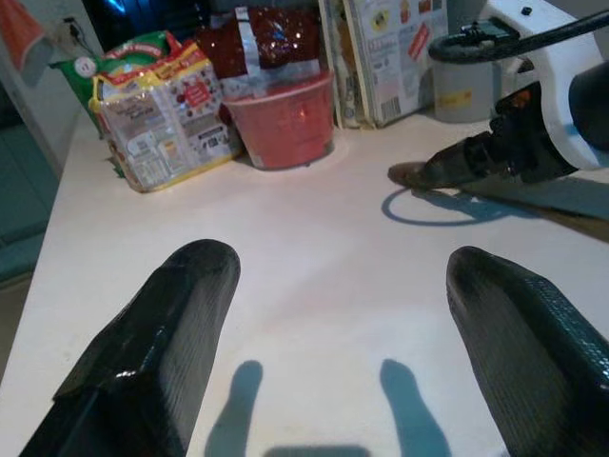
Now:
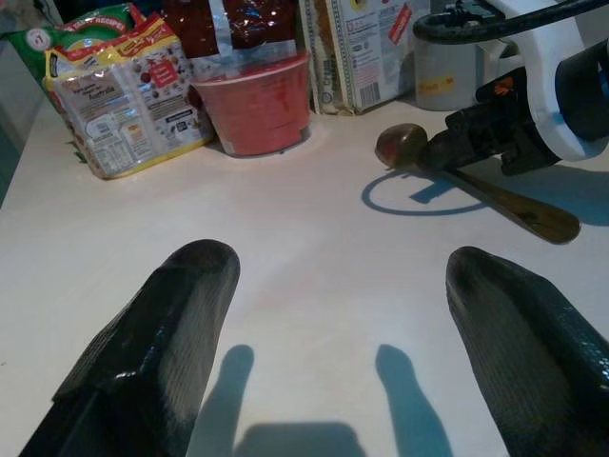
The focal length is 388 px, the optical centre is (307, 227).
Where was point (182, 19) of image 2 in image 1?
[213, 44]
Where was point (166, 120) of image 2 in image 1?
[199, 137]
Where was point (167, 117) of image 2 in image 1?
[200, 134]
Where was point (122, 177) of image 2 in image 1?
[158, 190]
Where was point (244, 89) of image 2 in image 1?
[272, 107]
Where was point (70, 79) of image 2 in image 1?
[115, 102]
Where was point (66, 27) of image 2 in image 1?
[108, 54]
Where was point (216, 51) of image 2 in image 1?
[245, 72]
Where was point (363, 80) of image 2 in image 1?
[383, 95]
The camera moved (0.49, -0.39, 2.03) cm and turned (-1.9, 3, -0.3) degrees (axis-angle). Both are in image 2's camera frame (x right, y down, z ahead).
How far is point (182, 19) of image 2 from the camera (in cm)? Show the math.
In image 1: (213, 44)
Lens distortion: small
Corrected for the turn = (213, 44) rotated by (1.9, -3, 0.3) degrees = (190, 25)
Shift in x = 190 - 182 = 8 px, too small to triangulate
Depth by eye ~ 43.5 cm
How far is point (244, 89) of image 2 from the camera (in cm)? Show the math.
In image 1: (272, 107)
Lens distortion: small
Corrected for the turn = (272, 107) rotated by (1.9, -3, 0.3) degrees = (252, 92)
Shift in x = 252 - 244 = 8 px, too small to triangulate
Depth by eye ~ 36.6 cm
